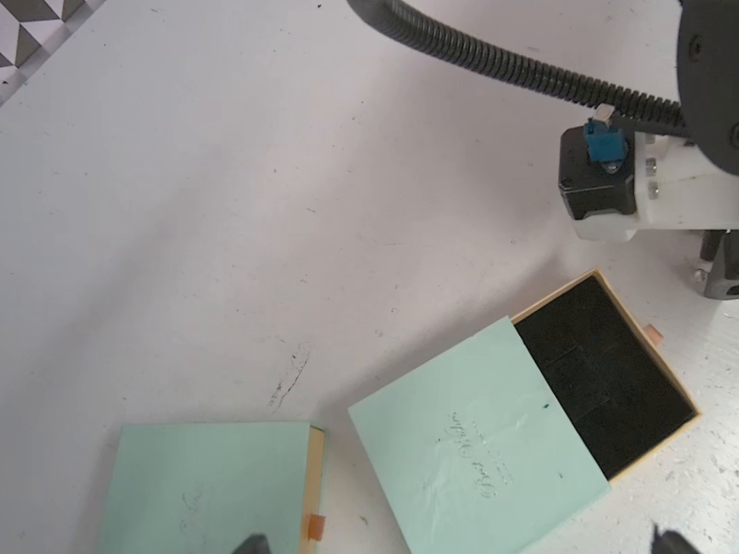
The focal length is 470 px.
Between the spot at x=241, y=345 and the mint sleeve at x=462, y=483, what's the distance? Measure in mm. ~145 mm
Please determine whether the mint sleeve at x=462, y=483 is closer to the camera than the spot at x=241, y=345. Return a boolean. true
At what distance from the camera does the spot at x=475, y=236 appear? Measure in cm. Close to 28.6 cm.
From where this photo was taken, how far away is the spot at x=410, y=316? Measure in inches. Close to 10.8 in.
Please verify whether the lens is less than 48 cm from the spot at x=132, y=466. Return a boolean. true
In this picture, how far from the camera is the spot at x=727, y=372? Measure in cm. 24.0 cm or so.
